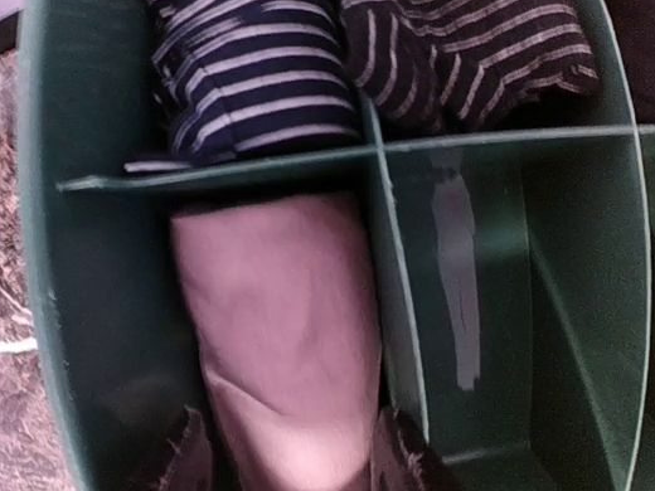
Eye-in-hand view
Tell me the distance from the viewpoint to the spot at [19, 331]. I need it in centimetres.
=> 14.9 centimetres.
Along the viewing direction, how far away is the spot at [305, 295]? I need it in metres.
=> 0.093 metres.
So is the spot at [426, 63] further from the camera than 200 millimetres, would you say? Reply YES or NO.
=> NO.
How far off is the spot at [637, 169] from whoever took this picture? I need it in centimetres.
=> 7.6 centimetres.
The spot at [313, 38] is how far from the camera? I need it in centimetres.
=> 7.9 centimetres.
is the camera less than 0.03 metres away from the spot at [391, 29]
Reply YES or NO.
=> NO.
